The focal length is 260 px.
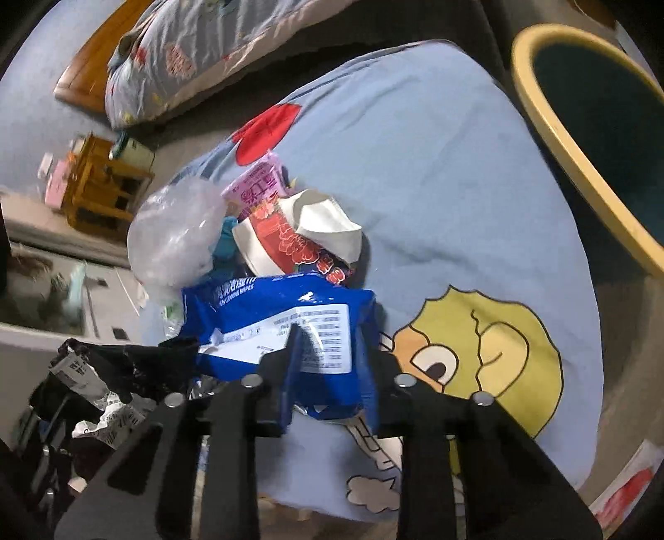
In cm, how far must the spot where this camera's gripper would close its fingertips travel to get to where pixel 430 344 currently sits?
6.1

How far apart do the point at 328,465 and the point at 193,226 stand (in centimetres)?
19.7

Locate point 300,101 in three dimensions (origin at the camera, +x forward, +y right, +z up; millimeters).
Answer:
(224, -29, 179)

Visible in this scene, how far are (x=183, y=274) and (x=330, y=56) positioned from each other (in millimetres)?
755

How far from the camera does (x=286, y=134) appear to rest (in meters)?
0.230

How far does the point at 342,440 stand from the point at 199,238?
6.71 inches

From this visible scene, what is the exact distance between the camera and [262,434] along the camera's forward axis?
64 millimetres

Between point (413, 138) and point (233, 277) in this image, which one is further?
point (233, 277)

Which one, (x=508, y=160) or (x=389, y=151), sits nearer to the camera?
(x=508, y=160)

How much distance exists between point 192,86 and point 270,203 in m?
0.762

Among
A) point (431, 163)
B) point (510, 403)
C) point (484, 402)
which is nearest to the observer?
point (484, 402)

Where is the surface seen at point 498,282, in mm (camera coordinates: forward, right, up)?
(123, 97, -6)

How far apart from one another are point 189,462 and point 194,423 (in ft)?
0.050

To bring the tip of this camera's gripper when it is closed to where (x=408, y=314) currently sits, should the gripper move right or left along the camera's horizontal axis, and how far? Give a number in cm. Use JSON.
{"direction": "right", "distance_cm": 4.8}

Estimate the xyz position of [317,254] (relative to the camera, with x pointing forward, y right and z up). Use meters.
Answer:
(0.171, -0.007, 0.012)

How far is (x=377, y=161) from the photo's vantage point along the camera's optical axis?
17.6cm

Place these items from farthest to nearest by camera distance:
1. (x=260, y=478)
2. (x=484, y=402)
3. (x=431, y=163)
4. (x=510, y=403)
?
1. (x=260, y=478)
2. (x=431, y=163)
3. (x=510, y=403)
4. (x=484, y=402)

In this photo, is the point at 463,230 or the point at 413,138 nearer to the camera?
the point at 463,230

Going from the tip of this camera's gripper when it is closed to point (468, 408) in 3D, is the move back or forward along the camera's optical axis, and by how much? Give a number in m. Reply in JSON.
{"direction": "back", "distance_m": 0.065}

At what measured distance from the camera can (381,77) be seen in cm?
18.3

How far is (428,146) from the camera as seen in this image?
15.7cm

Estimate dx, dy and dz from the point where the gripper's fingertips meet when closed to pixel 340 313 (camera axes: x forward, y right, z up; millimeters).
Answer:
(-8, 5, 17)

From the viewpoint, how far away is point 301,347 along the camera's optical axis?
0.370 ft

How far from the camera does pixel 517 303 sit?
0.115m

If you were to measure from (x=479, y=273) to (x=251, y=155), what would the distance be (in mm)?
244

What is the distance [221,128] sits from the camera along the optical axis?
0.757 m

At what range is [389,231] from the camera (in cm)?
16.4
